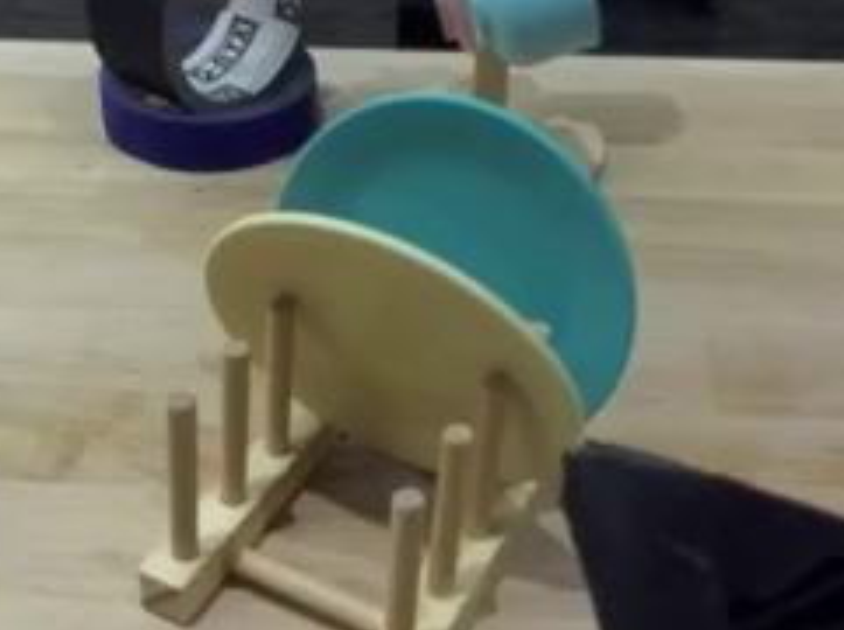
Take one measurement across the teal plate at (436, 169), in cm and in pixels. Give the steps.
Real size ≈ 10.0 cm
Edge pixels: (337, 119), (633, 319)
Size in pixels = √((633 - 337)² + (319 - 119)²) = 357 px
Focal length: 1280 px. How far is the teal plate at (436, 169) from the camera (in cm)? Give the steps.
Distance from the camera = focal length · real size / size in pixels = 1280 · 10.0 / 357 = 35.9 cm
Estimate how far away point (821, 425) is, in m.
0.425
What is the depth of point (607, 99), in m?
0.600
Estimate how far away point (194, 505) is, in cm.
35.1
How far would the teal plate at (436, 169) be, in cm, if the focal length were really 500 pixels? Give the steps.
Distance from the camera = focal length · real size / size in pixels = 500 · 10.0 / 357 = 14.0 cm
